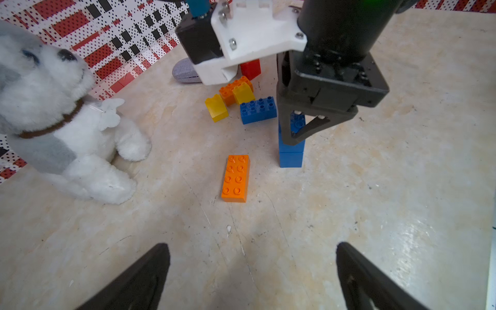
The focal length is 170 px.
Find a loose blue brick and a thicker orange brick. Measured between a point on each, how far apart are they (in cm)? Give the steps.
Loose blue brick: at (258, 109), depth ≈ 30.7 cm
Thicker orange brick: at (233, 88), depth ≈ 32.9 cm
Difference in the image plane ≈ 6.2 cm
Depth difference = 32.9 - 30.7 = 2.2 cm
Total distance = √(difference in the image plane² + depth difference²) = √(6.2² + 2.2²) = 6.6 cm
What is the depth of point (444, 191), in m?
0.212
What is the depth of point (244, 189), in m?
0.240
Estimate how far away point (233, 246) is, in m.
0.221
